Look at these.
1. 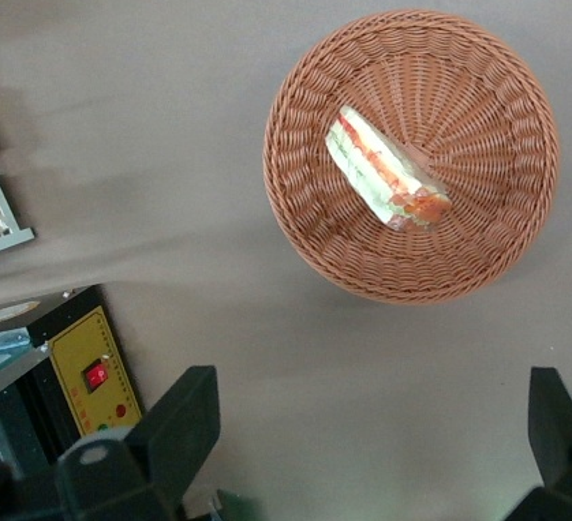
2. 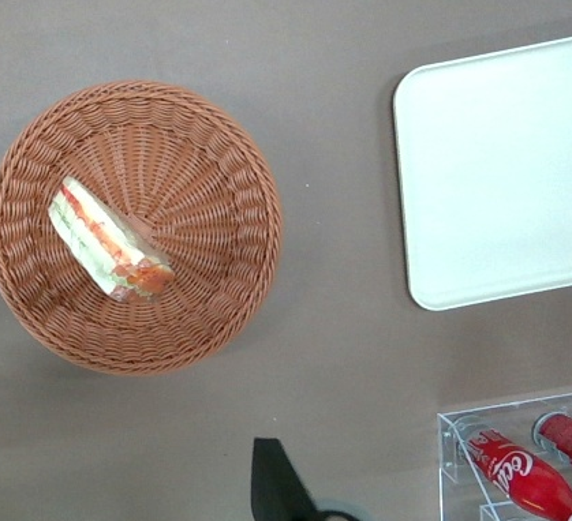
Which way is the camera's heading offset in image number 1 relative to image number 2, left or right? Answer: Left
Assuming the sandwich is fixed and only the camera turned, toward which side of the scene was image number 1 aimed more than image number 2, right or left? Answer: Left
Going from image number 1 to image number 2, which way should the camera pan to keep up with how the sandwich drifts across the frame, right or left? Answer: Left
